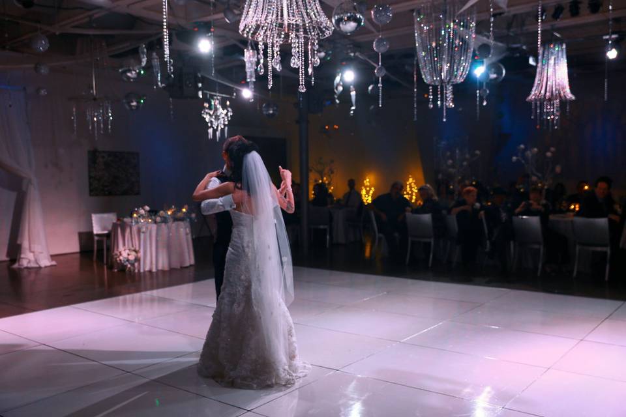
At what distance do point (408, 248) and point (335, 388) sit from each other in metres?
5.89

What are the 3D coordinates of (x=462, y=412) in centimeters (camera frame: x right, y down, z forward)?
(90, 123, 323)

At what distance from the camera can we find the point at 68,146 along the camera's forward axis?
10.7 meters

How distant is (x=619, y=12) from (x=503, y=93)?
6.36 m

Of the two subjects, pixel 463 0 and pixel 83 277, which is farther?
pixel 83 277

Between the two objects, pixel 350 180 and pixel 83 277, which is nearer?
pixel 83 277

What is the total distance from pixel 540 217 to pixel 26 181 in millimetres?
8611

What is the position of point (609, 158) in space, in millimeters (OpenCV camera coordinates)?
(7016, -1196, 12672)

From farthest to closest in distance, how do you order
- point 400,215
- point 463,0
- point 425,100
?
point 425,100, point 400,215, point 463,0

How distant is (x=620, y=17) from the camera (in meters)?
8.16

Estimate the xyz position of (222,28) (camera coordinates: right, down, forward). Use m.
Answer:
(-1.46, -2.91, 8.67)

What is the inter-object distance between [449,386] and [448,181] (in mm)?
10381

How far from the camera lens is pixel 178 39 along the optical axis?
8.13 meters

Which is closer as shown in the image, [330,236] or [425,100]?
[330,236]

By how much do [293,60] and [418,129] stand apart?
1172 cm

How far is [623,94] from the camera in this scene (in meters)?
12.5

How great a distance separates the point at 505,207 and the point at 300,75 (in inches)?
204

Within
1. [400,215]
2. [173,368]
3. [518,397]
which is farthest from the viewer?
[400,215]

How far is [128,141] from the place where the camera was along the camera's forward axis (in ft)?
38.3

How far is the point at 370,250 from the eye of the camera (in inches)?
425

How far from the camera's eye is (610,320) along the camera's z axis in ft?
17.6

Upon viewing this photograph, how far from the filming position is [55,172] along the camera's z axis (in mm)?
10516

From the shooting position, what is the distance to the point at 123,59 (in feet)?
35.1
